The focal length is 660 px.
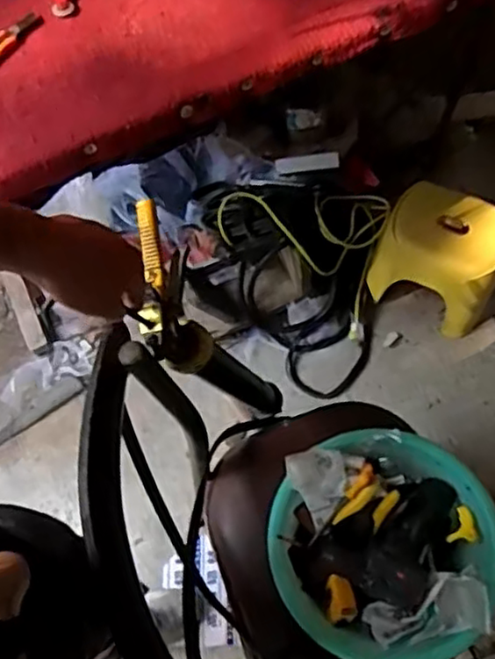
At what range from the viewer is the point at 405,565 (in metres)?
0.887

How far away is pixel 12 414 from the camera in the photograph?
157.2cm

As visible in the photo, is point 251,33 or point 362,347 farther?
point 362,347

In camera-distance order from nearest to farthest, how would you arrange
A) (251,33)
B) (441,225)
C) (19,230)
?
(19,230) < (251,33) < (441,225)

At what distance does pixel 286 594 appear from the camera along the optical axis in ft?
3.042

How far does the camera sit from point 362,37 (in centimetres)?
100.6

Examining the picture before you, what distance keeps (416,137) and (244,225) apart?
0.602 m

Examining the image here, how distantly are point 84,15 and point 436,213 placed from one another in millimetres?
918

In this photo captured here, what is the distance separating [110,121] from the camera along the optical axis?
0.913m

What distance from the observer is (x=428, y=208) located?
159.9 centimetres

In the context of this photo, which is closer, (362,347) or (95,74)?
(95,74)

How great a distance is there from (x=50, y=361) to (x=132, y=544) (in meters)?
0.502

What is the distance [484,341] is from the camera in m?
1.696

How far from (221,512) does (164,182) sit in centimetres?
90.9

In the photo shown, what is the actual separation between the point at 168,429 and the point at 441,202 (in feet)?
2.736

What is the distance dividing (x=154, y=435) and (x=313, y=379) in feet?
1.372

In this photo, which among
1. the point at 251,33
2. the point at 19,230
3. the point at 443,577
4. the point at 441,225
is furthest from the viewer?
the point at 441,225

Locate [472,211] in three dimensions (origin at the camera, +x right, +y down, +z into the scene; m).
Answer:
(0.521, -0.274, 1.583)

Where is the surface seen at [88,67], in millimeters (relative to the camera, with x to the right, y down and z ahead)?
(-226, -370, 941)

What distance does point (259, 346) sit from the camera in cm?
166.4

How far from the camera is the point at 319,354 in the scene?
1.649 m

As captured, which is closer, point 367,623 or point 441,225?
point 367,623

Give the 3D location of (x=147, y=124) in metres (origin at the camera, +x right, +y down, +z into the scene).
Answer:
(-0.140, -0.284, 0.924)
